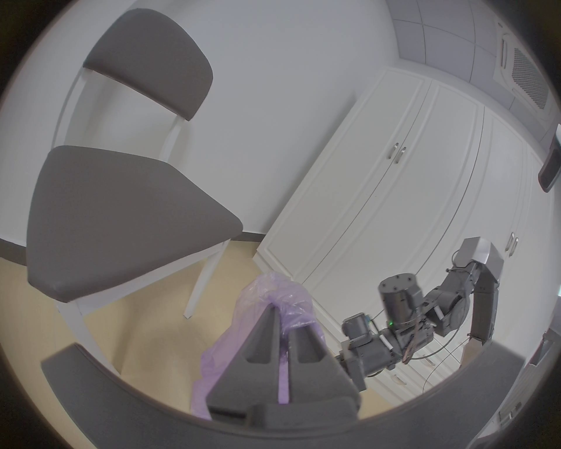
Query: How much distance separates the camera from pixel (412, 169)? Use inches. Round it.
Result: Roughly 23 inches.
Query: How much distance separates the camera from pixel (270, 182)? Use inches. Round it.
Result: Roughly 41 inches.
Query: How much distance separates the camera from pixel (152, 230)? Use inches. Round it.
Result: Roughly 7 inches.
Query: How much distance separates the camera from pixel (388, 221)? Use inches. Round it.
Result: Roughly 25 inches.
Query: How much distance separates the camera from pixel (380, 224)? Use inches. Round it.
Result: Roughly 26 inches.
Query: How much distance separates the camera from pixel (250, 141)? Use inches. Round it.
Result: Roughly 30 inches.
